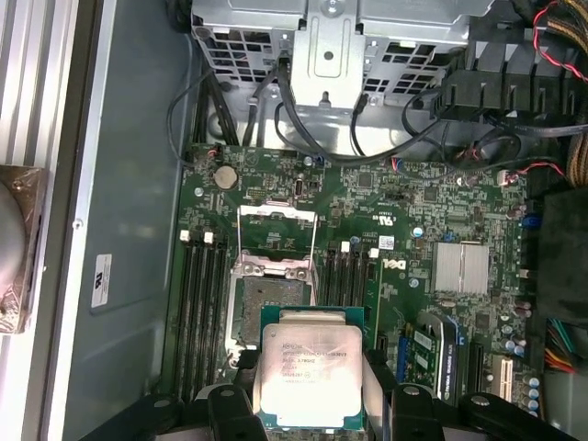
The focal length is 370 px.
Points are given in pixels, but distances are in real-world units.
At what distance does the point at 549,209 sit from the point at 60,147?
33.3 cm

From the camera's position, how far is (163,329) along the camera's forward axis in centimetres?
31.6

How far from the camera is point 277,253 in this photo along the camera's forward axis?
12.55 inches

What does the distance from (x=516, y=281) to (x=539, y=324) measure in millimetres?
38

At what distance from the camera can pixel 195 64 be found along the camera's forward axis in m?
0.330

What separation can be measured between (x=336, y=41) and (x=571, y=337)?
10.84 inches

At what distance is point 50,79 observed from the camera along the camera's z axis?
14.10 inches

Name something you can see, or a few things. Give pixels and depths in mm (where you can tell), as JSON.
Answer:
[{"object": "cpu cover", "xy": [275, 211]}, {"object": "green motherboard", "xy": [403, 197], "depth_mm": 313}]

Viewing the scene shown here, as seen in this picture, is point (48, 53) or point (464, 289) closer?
point (464, 289)

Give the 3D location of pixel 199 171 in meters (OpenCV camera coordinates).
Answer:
(-0.082, -0.048, 0.325)

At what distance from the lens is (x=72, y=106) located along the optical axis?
17.7cm

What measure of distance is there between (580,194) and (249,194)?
0.822 ft

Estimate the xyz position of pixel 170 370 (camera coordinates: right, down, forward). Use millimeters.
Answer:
(-105, 126, 313)

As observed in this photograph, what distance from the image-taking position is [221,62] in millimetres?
304

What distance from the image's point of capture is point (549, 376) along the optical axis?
0.296m

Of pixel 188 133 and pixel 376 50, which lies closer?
pixel 376 50

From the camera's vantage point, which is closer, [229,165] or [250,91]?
[229,165]

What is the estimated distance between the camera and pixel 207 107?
13.55 inches
